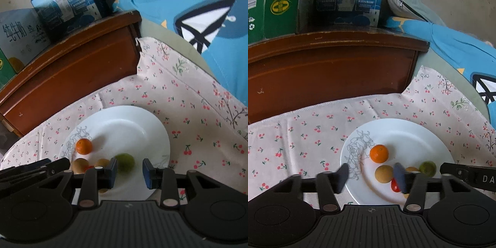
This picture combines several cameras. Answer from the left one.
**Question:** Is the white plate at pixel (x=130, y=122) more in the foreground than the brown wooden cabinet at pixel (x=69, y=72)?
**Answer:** Yep

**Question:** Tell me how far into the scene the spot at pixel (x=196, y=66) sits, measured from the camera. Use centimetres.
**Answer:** 16.1 centimetres

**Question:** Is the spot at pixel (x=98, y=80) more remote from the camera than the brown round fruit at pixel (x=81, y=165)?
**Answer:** Yep

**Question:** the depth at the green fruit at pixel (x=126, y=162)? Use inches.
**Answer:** 7.6 inches

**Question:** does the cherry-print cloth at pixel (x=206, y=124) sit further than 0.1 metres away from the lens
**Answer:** Yep

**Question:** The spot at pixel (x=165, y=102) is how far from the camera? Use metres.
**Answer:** 0.272 metres

